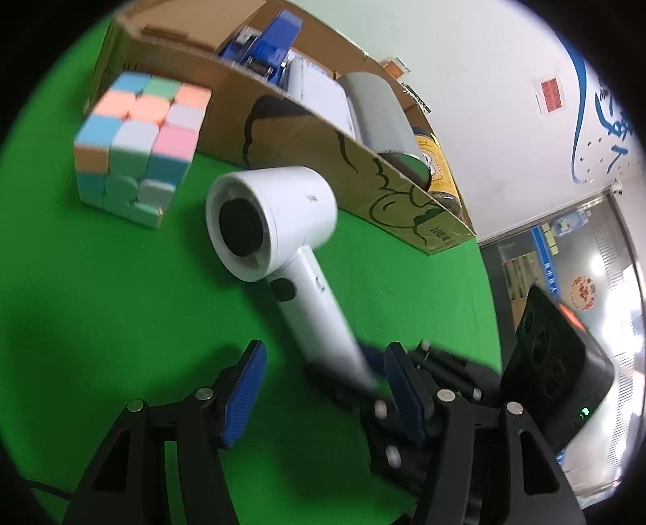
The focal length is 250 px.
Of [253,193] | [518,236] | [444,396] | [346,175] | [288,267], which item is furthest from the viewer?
[518,236]

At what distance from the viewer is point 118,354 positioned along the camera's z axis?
85mm

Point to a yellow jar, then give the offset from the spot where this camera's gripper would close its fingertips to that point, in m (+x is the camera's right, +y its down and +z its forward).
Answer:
(435, 162), offset (0.114, -0.153, 0.087)

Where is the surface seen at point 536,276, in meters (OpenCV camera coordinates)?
(1.912, -0.002, 1.622)

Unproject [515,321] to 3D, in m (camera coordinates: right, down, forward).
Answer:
(1.745, 0.406, 1.739)

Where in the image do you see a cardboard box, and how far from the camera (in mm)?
(306, 141), 132 mm

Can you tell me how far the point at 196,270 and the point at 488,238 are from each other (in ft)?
8.30

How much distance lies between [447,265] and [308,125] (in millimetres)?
341

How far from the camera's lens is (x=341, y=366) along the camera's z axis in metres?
0.13

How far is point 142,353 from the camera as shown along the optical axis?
94mm

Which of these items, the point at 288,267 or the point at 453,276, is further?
the point at 453,276

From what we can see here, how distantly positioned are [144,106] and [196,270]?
0.297ft

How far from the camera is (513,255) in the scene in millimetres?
1841

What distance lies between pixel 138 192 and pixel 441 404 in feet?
0.48

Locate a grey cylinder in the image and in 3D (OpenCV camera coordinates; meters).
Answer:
[378,113], at (0.047, -0.138, 0.174)

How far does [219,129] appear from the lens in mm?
115

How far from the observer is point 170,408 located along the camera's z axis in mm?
63

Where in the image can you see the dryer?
(273, 213)

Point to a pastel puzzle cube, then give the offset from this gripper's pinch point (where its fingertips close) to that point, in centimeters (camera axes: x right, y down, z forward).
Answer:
(138, 141), offset (-6.8, -8.5, -6.9)

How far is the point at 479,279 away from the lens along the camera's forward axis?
1.734ft

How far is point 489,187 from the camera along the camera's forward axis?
1.33 meters
